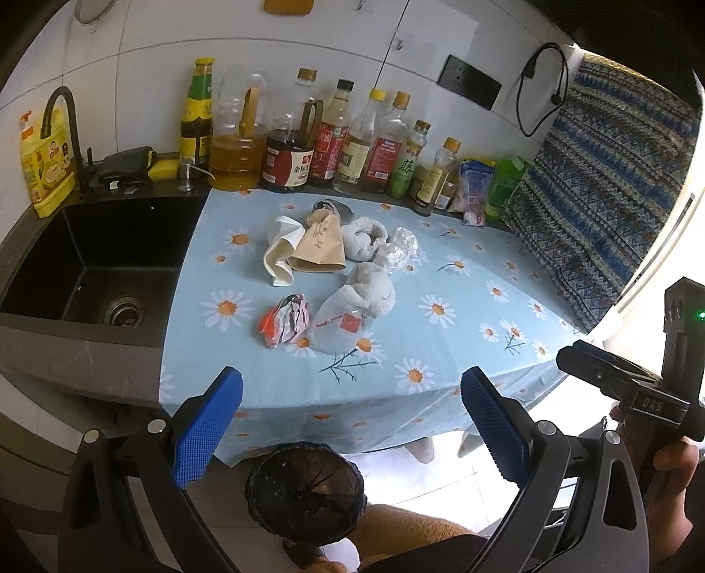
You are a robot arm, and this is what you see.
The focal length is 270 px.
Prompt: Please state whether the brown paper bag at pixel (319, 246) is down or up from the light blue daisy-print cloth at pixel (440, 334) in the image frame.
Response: up

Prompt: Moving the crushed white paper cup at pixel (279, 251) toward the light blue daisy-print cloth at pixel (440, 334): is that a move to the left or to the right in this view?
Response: right

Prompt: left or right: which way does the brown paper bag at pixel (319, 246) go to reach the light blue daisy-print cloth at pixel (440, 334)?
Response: right

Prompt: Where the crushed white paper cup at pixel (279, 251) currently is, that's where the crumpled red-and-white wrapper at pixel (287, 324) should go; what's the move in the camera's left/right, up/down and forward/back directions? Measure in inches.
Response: 0.7 inches left, 3.3 inches up, 1.2 inches forward

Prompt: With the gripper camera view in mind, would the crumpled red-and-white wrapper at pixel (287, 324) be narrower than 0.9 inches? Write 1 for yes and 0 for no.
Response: 0

